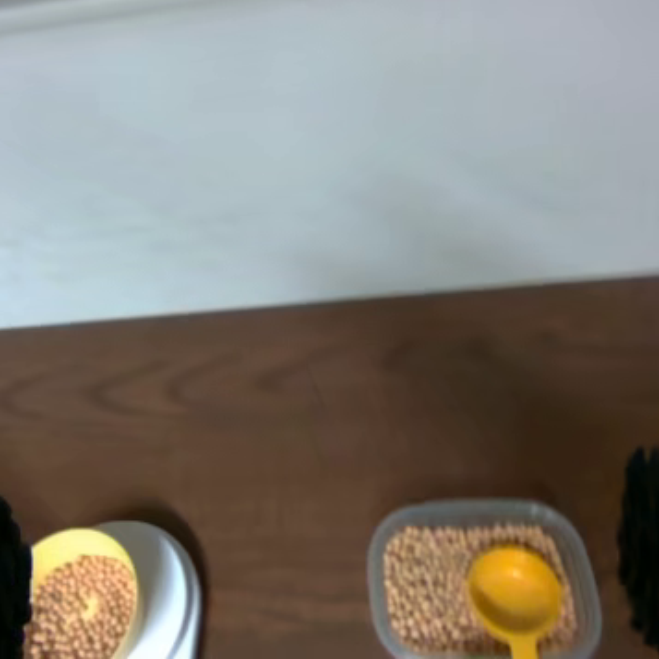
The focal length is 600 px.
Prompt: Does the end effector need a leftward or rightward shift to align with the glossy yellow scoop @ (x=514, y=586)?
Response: Right.

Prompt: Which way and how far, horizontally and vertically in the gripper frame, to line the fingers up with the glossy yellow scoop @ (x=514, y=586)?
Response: Right 6.3 inches; down 11.6 inches.

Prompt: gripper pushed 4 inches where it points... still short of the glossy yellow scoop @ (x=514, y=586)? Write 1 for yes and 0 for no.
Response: 1

